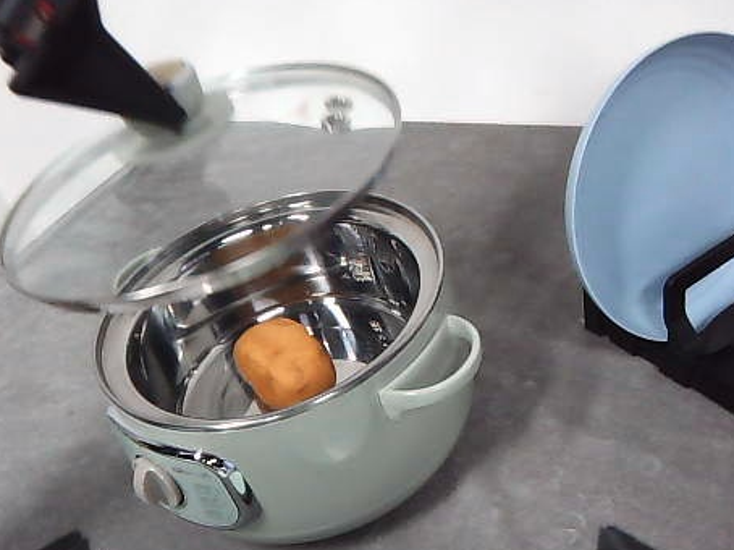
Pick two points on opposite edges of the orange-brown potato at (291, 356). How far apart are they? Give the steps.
Real size ≈ 5.8 cm
Endpoints: (247, 379), (319, 343)
Apparent size = √((319 − 247)² + (379 − 343)²) = 80 px
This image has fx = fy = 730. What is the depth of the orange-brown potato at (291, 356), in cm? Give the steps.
Depth = focal length × real size / apparent size = 730 × 5.8 / 80 = 52.9 cm
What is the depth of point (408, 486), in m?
0.46
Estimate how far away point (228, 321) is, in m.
0.56
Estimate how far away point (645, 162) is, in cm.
49.7
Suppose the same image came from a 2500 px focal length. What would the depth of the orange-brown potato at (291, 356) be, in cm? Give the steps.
Depth = focal length × real size / apparent size = 2500 × 5.8 / 80 = 181.2 cm
